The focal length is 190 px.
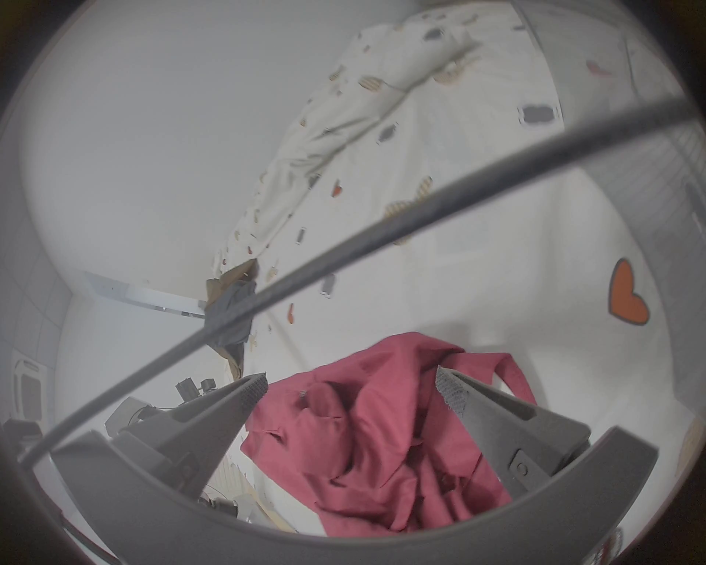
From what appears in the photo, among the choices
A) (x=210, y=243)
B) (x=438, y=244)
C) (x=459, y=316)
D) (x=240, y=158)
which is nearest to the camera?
(x=459, y=316)

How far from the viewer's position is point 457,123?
0.552 feet

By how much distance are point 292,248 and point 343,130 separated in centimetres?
29.6

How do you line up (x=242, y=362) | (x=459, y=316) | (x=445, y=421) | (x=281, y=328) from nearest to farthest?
1. (x=445, y=421)
2. (x=459, y=316)
3. (x=281, y=328)
4. (x=242, y=362)

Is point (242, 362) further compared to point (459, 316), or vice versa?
point (242, 362)

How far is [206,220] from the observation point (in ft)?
3.54

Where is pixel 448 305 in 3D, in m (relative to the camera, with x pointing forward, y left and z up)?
(0.154, -0.083, -0.020)

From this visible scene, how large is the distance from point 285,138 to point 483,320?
0.96 meters

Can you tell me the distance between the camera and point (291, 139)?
24.21 inches

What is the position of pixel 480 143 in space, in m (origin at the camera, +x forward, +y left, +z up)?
(0.147, -0.134, 0.145)

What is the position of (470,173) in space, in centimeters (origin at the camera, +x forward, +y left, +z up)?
(15.5, -11.7, 10.8)

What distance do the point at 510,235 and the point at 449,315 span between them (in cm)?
8.3

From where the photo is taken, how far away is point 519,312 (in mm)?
109

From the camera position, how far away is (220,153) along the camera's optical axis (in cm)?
75.2

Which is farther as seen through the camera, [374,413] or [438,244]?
[438,244]

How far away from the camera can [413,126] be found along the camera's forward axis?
225 mm

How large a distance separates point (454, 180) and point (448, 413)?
0.21m

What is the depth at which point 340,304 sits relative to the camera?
0.27 meters

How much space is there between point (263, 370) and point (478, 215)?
0.56m

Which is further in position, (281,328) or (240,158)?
(240,158)

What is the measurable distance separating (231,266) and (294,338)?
0.93 meters

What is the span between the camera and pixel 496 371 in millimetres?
98

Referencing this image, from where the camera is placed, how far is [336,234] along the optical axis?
31.8 cm
